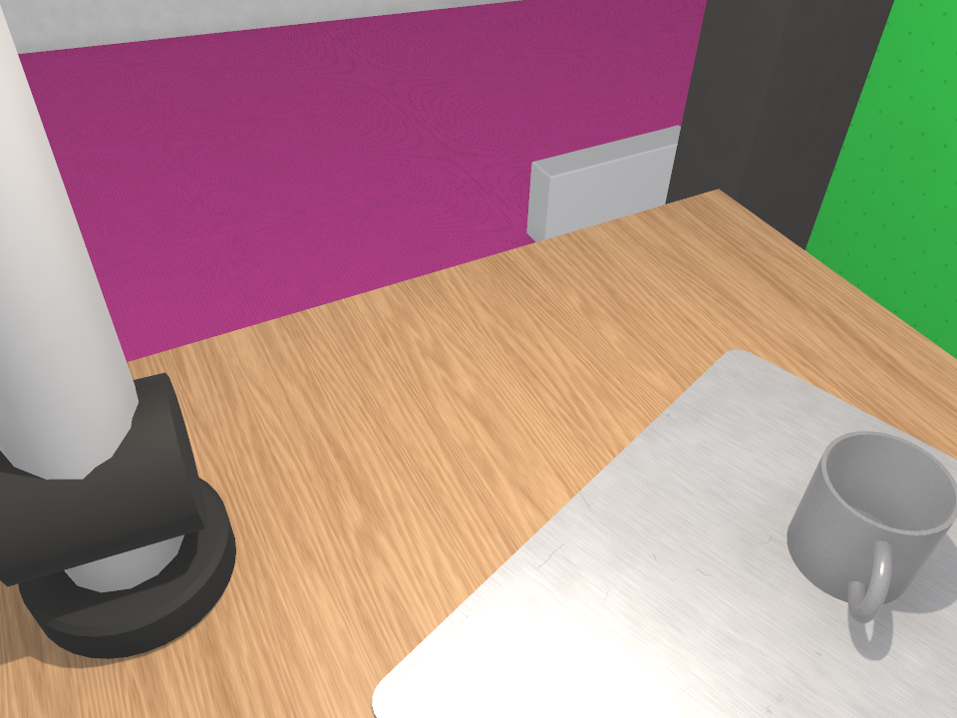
How much distance separates the camera from the mug seen at (884, 497)?
A: 56 cm B: 90 cm C: 232 cm D: 145 cm
A
Estimate the distance from the camera to the surface at (535, 671).
A: 25 cm B: 49 cm C: 13 cm
B
camera to the surface at (396, 713) distance pls
A: 100 cm B: 47 cm C: 22 cm
B
I'd like the distance from the camera to the surface at (844, 243).
A: 73 cm B: 104 cm
B
Where along the depth axis is the surface at (191, 612), counting from the camera?
A: 101 cm B: 50 cm
B
Less than 27 cm between the lens and the surface at (210, 500)?
A: No B: Yes
A
